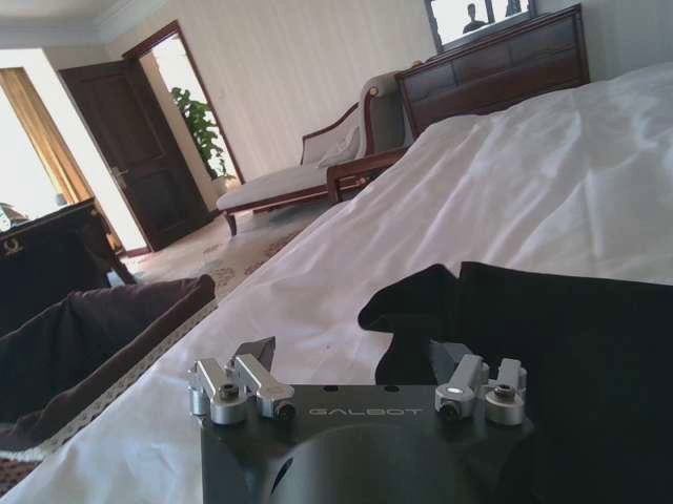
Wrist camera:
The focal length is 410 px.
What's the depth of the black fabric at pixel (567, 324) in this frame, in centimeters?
31.0 centimeters.
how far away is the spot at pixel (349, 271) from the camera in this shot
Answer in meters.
0.579 meters.
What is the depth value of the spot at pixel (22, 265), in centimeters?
259.4 centimeters.
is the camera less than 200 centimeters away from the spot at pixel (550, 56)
No.
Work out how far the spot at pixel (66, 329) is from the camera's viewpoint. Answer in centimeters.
82.7 centimeters.
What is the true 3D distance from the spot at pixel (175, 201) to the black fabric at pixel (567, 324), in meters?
4.962 meters.
